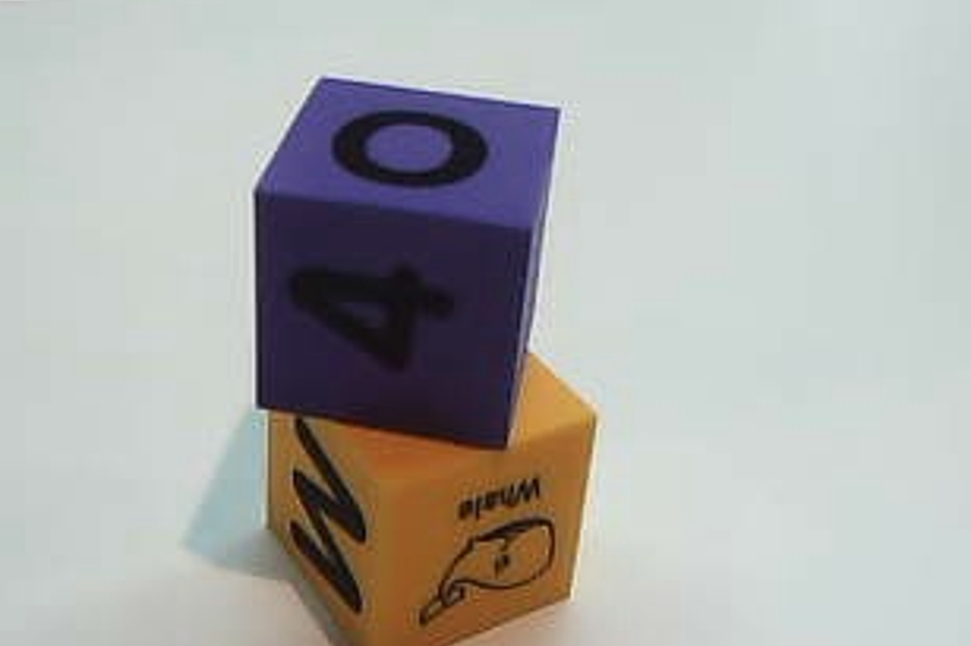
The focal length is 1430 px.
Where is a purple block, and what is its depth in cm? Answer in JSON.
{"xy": [401, 200], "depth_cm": 25.8}
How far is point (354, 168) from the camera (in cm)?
26.7
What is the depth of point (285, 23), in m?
0.579
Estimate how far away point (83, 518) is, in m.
0.329
